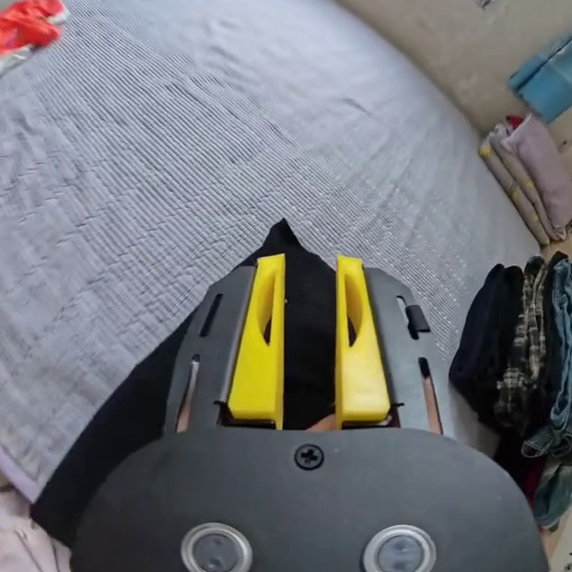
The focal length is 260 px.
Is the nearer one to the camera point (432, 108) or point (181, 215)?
point (181, 215)

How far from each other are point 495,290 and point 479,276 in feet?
0.397

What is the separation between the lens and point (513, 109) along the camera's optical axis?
2.838 ft

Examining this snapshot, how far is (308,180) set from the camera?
42.6 cm

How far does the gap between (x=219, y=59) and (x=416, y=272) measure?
633mm

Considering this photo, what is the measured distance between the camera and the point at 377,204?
1.589 ft

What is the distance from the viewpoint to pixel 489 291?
0.490 m

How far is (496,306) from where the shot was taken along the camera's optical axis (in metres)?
0.443

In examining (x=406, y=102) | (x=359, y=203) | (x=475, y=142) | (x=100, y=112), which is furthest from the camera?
(x=475, y=142)

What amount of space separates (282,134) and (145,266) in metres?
0.338

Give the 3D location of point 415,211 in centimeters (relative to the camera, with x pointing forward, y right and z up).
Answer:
(53.3, 30.1, 16.9)

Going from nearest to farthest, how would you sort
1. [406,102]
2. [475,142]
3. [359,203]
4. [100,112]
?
[100,112], [359,203], [406,102], [475,142]

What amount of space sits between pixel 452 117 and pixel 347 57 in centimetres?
65.9

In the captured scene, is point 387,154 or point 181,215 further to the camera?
point 387,154

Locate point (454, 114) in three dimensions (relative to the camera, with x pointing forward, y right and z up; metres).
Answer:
(0.947, 0.856, 0.863)

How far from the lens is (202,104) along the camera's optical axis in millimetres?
376

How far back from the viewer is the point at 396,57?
89.3 cm

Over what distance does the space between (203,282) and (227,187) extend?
14.8cm

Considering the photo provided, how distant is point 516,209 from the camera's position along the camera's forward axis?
91.9cm

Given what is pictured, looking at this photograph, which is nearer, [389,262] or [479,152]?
[389,262]

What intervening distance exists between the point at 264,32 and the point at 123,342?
842mm

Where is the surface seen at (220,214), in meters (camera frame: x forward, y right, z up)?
(0.344, -0.092, 0.097)

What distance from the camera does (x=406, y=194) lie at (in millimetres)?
536
